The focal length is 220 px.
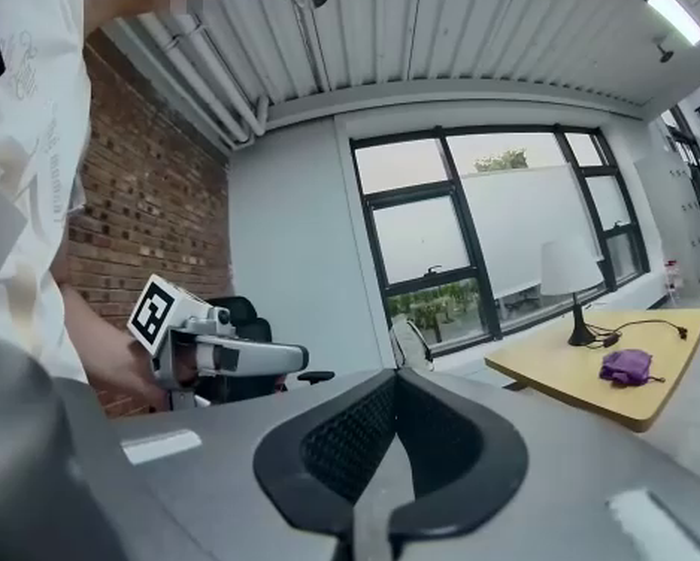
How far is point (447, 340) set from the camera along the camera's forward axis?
6.154 feet

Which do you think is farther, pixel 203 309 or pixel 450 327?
pixel 450 327

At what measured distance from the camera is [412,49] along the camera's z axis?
124.7 centimetres

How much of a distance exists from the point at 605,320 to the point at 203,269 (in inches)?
87.43

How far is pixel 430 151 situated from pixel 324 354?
6.965ft

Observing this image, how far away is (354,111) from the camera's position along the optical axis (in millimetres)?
1749

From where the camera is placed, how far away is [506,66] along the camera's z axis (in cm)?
126.5

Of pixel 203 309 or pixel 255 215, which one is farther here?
pixel 255 215

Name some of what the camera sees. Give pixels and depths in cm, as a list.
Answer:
- lamp [570,272]: 46.5 cm

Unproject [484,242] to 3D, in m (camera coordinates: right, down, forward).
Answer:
(1.236, -0.344, 1.828)

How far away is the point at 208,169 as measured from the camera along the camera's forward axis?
1618 mm

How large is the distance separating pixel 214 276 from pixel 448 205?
2045 millimetres

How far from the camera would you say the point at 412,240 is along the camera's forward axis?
192.3 centimetres

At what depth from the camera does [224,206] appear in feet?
6.00

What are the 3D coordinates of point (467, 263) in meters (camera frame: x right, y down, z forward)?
(1.054, -0.145, 1.842)

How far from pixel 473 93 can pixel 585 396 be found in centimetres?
243.9

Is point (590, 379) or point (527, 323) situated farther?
point (527, 323)

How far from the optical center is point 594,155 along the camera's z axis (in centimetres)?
165.0
